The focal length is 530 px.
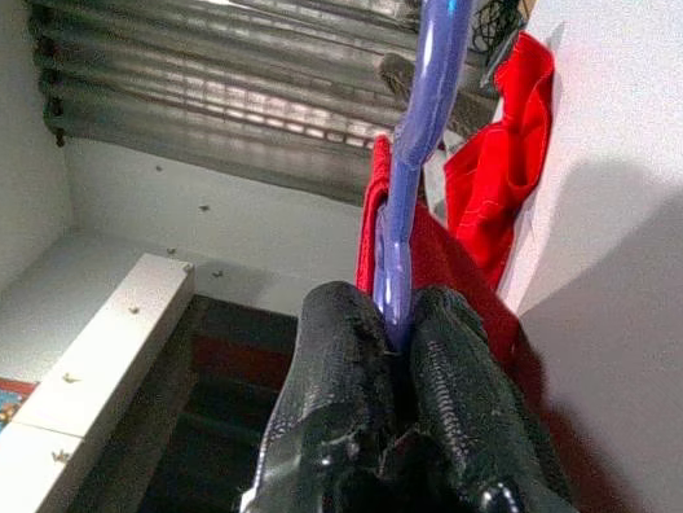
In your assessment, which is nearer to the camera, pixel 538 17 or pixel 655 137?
pixel 655 137

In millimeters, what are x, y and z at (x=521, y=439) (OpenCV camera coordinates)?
(21, 21, 60)

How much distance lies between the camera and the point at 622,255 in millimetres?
235

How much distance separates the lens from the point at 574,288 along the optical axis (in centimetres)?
27.6

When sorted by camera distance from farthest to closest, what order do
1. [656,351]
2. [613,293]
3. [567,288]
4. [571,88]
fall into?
1. [571,88]
2. [567,288]
3. [613,293]
4. [656,351]

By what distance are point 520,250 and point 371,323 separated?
35.0 cm

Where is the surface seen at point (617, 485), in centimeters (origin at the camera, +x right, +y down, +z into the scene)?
(10.5, 8.7, 19.5)

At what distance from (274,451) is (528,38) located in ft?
1.636

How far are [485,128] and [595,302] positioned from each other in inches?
11.26

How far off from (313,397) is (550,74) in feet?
1.430

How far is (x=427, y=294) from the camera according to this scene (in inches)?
3.26

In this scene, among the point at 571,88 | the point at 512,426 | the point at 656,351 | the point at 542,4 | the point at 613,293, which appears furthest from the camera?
the point at 542,4

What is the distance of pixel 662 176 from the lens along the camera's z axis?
21.8cm

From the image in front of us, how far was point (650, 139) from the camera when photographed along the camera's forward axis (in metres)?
0.238

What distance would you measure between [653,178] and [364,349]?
0.210 m

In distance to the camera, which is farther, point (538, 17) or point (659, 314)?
point (538, 17)

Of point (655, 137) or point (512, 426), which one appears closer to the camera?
point (512, 426)

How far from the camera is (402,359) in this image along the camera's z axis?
0.077 meters

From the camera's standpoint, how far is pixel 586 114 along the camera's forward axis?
0.325m

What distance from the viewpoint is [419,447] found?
6.3cm

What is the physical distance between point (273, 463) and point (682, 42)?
261mm

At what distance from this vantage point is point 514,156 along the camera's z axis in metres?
0.434

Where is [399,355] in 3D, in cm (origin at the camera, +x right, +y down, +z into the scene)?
(0.9, 1.5, 7.7)
